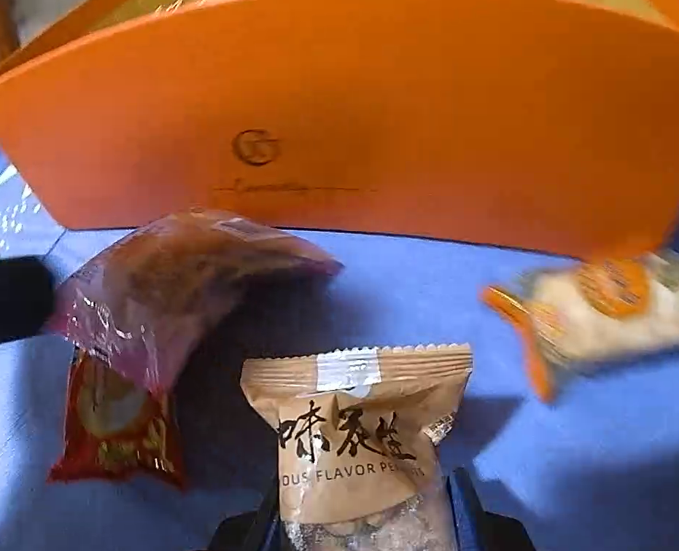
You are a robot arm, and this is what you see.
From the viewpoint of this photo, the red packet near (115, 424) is 143 mm away.
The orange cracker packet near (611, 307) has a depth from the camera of 144 mm.
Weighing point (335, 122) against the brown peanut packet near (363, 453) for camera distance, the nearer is the brown peanut packet near (363, 453).
